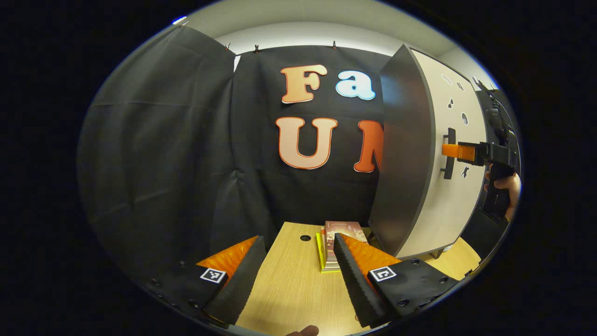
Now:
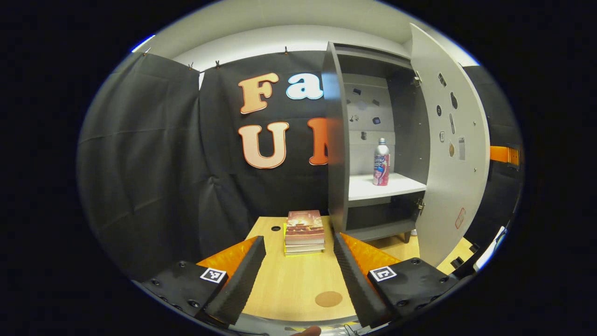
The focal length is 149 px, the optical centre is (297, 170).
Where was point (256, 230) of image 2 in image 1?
[282, 237]
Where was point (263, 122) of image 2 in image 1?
[306, 115]
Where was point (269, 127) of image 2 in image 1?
[315, 122]
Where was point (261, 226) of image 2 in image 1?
[288, 233]
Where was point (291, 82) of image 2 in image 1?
[341, 77]
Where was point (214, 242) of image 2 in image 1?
[226, 245]
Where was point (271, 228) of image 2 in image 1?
[300, 237]
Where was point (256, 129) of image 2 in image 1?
[298, 122]
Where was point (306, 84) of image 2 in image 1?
[357, 82]
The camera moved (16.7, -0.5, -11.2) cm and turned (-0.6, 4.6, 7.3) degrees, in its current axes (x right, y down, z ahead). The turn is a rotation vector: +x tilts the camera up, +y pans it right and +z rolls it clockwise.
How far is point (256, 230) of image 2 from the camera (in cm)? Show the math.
In image 1: (282, 237)
Lens distortion: too large to triangulate
Depth by eye ≈ 82.8 cm
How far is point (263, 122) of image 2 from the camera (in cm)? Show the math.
In image 1: (306, 115)
Lens distortion: too large to triangulate
Depth by eye ≈ 89.9 cm
